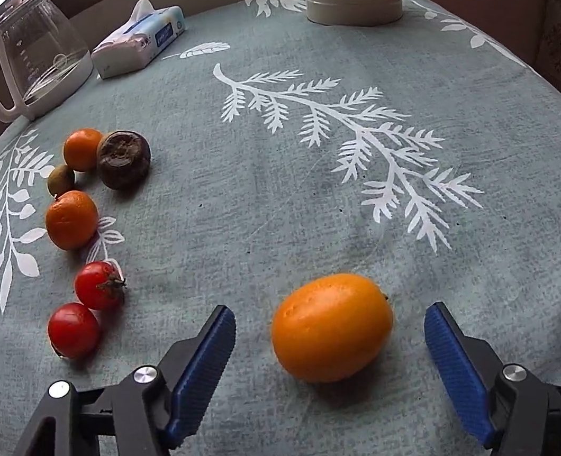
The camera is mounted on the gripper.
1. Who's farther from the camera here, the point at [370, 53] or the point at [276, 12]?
point at [276, 12]
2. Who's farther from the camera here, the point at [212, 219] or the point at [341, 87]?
point at [341, 87]
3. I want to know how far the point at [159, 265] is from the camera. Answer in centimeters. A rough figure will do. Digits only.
17
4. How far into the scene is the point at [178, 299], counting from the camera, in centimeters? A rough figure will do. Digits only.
16
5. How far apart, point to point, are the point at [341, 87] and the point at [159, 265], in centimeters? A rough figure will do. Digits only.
19
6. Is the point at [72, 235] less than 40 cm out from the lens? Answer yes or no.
yes
